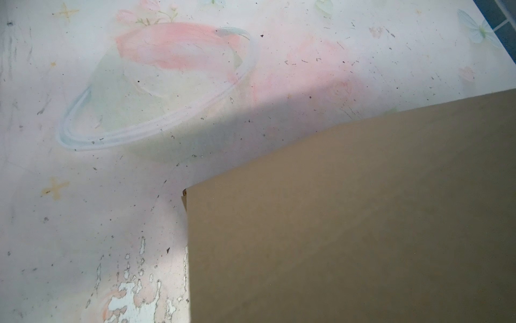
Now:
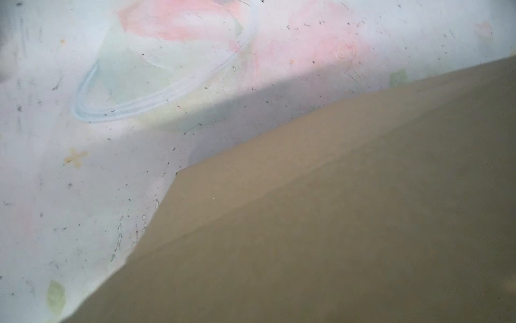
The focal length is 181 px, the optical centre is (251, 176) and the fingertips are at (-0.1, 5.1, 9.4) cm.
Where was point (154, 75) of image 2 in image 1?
[149, 103]
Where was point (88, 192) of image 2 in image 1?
[66, 227]
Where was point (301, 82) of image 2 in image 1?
[298, 116]
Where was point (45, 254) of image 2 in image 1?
[8, 300]
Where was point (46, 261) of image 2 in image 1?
[9, 309]
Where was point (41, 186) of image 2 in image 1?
[12, 220]
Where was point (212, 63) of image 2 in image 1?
[209, 93]
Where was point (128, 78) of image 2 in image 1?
[121, 105]
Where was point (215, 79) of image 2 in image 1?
[212, 109]
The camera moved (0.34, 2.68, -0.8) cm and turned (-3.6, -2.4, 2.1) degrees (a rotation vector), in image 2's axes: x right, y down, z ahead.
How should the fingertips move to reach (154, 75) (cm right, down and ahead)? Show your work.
In image 1: (149, 103)
Lens distortion: small, but non-square pixels can throw off triangulation
Depth: about 23.6 cm
Right of the camera: about -12.6 cm
Down from the camera: about -12.3 cm
Offset = (right, down, depth) - fingertips = (-12.6, -12.3, 23.6) - (-0.1, 5.1, 9.4) = (-12.5, -17.4, 14.2) cm
Between the fingers? no
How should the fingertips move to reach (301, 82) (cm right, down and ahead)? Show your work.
In image 1: (298, 116)
Lens distortion: small, but non-square pixels can throw off triangulation
Depth: about 26.0 cm
Right of the camera: about 7.3 cm
Down from the camera: about -12.6 cm
Offset = (right, down, depth) - fingertips = (7.3, -12.6, 26.0) - (-0.1, 5.1, 9.4) = (7.4, -17.7, 16.6) cm
Between the fingers? no
